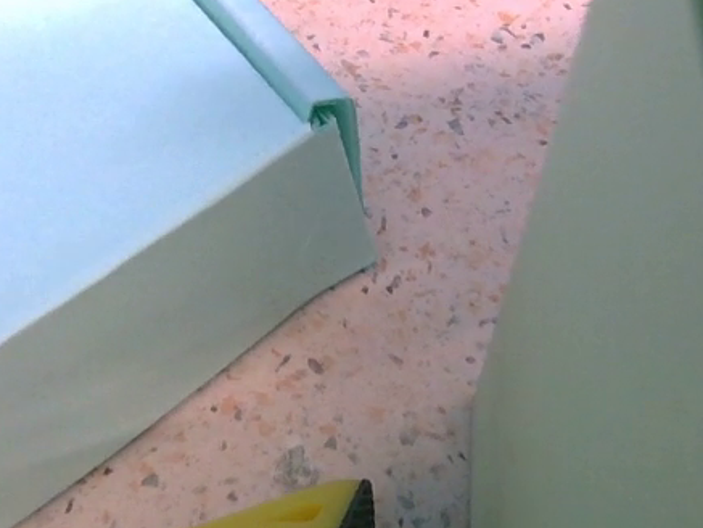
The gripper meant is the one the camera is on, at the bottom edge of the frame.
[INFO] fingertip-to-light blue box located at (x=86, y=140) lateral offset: Left by 5 centimeters.
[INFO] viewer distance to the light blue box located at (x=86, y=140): 9 centimeters.
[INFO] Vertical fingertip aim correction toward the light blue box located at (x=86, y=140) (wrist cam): Up.
